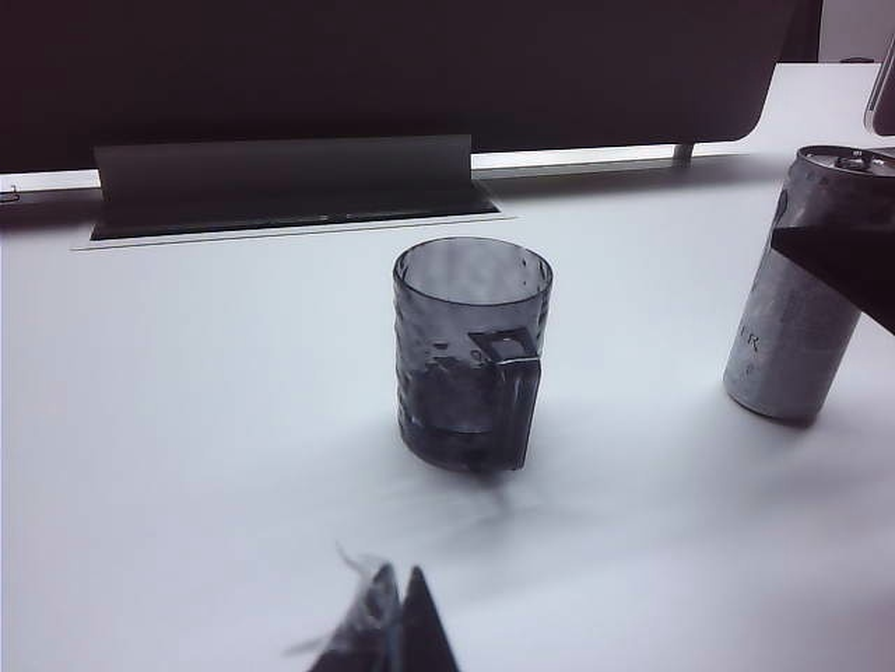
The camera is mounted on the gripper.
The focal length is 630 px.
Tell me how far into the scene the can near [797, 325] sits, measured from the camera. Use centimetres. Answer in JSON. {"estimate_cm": 34.1}
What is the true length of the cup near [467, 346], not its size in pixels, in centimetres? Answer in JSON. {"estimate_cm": 11.9}
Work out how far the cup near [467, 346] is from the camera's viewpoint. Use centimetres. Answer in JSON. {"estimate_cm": 28.1}
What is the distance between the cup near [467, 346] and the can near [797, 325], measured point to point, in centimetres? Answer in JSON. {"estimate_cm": 18.7}
